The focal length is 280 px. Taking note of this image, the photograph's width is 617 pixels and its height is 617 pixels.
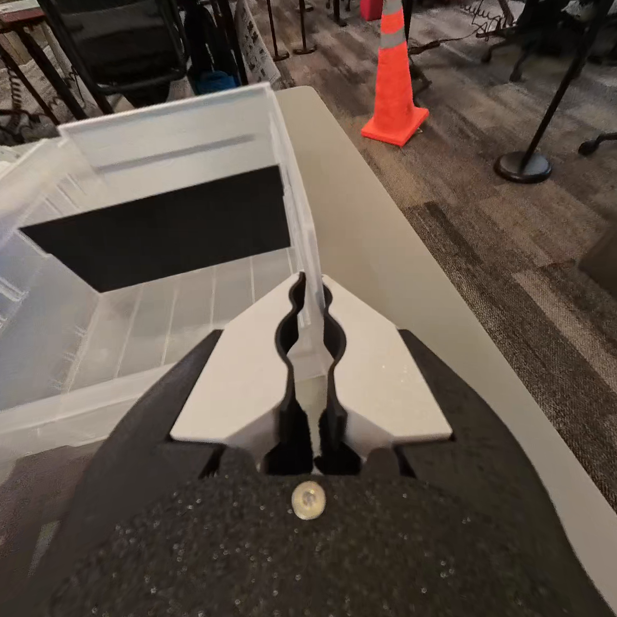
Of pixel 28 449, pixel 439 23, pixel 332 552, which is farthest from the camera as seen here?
pixel 439 23

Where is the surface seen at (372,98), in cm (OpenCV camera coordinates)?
(46.7, -151.3, 201.0)

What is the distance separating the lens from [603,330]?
0.895 meters

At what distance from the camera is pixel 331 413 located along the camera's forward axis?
0.253 ft

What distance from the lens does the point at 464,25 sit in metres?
2.708

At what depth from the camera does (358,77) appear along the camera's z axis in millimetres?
2256

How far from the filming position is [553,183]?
4.242 ft

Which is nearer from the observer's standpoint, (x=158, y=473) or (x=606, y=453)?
(x=158, y=473)

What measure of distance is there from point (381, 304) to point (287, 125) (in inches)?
14.75

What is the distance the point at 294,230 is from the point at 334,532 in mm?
174

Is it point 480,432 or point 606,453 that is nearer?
point 480,432

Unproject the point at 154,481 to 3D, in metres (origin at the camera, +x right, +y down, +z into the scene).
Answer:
(-0.030, 0.034, 0.057)

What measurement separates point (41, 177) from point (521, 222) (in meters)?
1.500

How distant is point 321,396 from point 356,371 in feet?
0.432

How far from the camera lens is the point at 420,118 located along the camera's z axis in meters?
1.609

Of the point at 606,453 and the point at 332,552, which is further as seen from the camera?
the point at 606,453

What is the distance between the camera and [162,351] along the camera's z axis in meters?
0.221

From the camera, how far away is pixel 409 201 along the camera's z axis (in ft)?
4.415

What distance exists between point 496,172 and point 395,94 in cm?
66.0

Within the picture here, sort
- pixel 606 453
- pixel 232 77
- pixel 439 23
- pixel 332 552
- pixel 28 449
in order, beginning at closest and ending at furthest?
1. pixel 332 552
2. pixel 28 449
3. pixel 606 453
4. pixel 232 77
5. pixel 439 23

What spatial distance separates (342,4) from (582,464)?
5.286 m

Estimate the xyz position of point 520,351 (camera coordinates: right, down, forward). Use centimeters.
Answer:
(67.8, 13.7, 89.0)

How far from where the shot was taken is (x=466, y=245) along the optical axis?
45.32 inches
